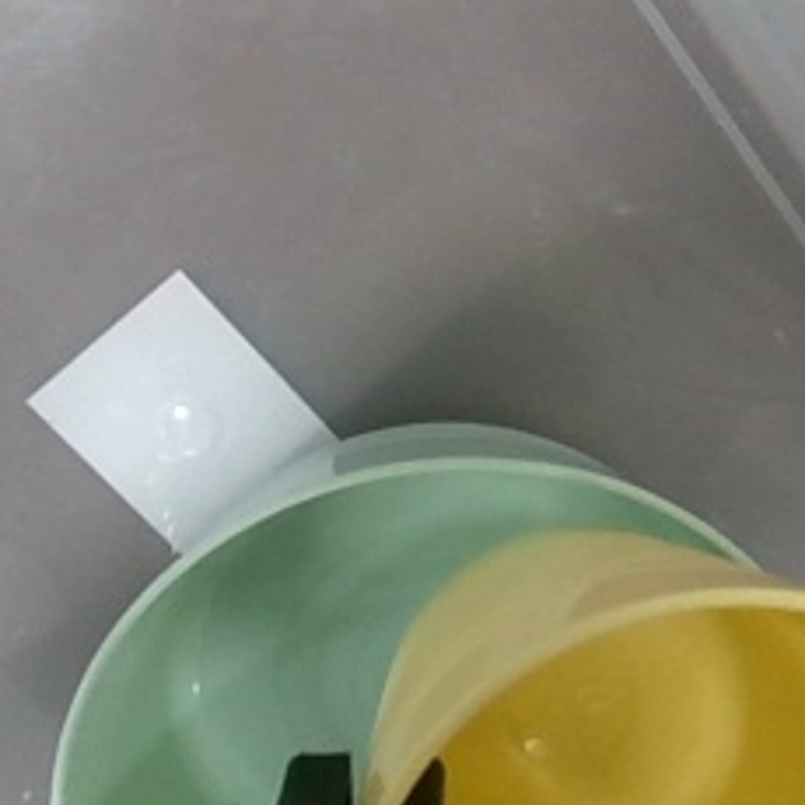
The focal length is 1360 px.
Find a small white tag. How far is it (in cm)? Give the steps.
Position in the image: (169, 404)
Endpoints: (112, 487), (258, 351)
Span in pixels = sqrt((258 - 112)^2 + (487 - 351)^2) = 200 px
Physical span ≈ 3.5 cm
Depth = focal length * physical span / span in pixels = 1360 * 3.5 / 200 = 23.8 cm
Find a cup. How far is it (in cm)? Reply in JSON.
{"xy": [705, 754], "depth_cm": 21.8}
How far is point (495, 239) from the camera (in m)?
0.228
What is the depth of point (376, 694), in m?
0.241
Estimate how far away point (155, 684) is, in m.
0.220
